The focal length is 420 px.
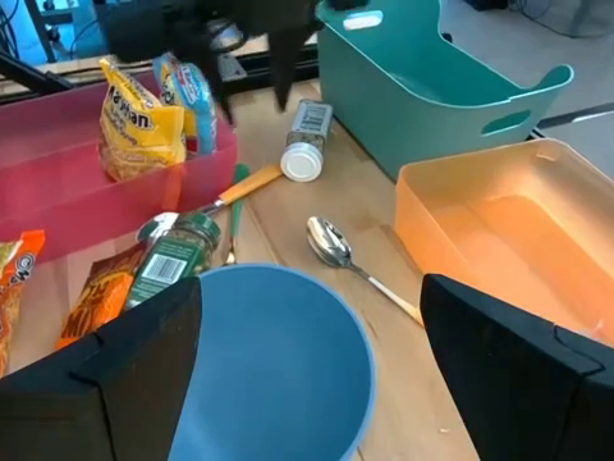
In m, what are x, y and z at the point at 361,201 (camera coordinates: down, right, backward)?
(-0.031, 0.058, -0.453)

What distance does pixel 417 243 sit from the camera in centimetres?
38.6

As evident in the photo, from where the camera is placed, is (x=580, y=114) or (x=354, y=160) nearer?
(x=354, y=160)

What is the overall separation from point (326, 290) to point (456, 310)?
0.620 feet

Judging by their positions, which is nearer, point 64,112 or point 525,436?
point 525,436

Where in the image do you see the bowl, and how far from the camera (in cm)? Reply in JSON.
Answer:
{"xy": [257, 346], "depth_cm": 31.0}

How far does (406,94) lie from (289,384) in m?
0.283

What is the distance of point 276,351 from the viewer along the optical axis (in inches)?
12.21

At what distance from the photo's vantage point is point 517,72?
2490 mm

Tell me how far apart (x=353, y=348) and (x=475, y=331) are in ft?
0.601

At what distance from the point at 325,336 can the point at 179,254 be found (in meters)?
0.135

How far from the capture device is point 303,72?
0.620m

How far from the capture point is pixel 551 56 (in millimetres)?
2658

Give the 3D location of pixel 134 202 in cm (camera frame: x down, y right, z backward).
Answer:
(-2.6, -16.0, -37.7)

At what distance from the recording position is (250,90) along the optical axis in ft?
1.964

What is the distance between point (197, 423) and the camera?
0.276 m

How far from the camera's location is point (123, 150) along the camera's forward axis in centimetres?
38.9

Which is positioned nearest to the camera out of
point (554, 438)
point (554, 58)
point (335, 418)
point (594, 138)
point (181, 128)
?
point (554, 438)
